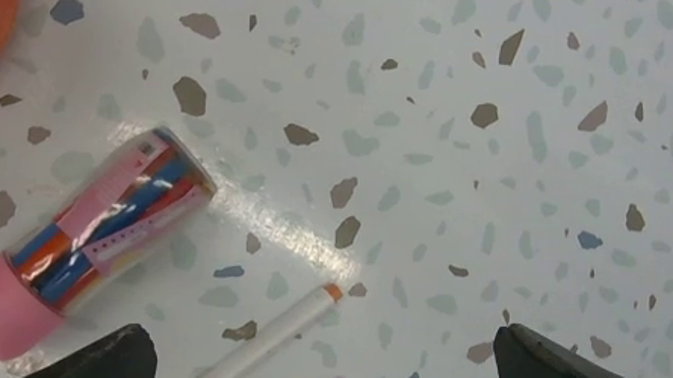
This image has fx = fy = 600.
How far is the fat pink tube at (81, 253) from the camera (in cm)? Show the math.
Actual span ~ 3.5 cm
Endpoints: (52, 219), (103, 279)
Apparent span = sqrt((103 - 52)**2 + (279 - 219)**2) = 79 px
Distance = focal length * actual span / apparent span = 600 * 3.5 / 79 = 26.6 cm
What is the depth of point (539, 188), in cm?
37.4
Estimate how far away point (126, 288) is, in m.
0.310
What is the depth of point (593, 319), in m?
0.394
